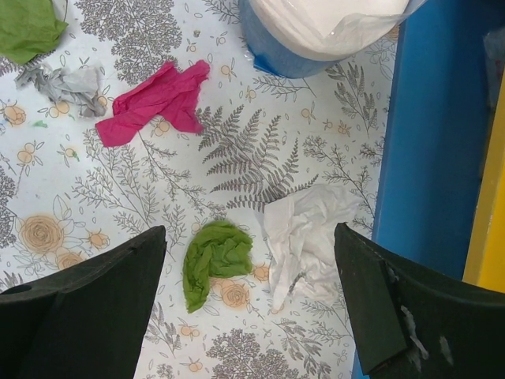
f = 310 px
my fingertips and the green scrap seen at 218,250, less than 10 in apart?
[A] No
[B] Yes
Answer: B
